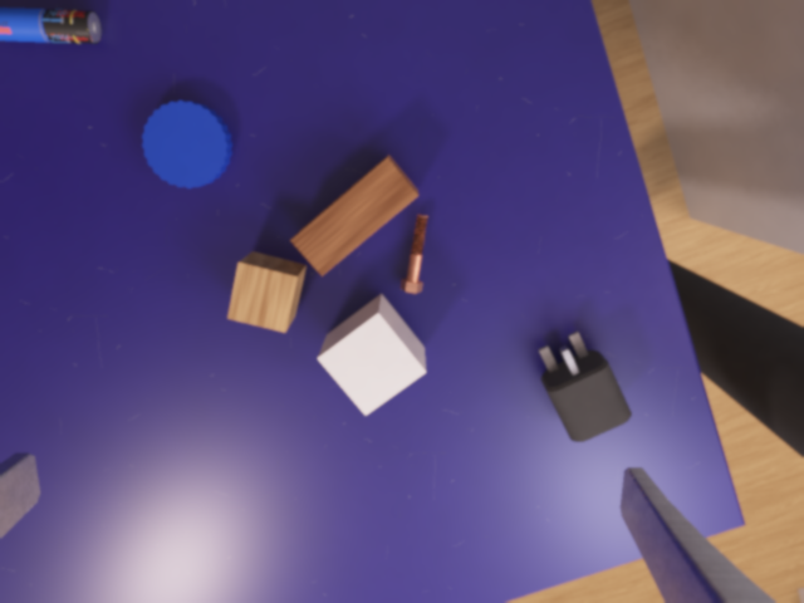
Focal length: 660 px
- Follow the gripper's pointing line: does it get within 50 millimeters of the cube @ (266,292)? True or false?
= false
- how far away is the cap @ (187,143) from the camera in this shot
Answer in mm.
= 407
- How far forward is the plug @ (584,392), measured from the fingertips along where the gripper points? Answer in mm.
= 292
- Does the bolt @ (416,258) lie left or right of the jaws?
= right
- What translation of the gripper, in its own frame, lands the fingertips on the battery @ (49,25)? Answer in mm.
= left by 200, up by 118, forward by 304
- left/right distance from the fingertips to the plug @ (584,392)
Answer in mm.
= right by 123
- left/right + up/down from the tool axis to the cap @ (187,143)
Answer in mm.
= left by 127, up by 51
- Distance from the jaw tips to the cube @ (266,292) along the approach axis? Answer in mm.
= 288
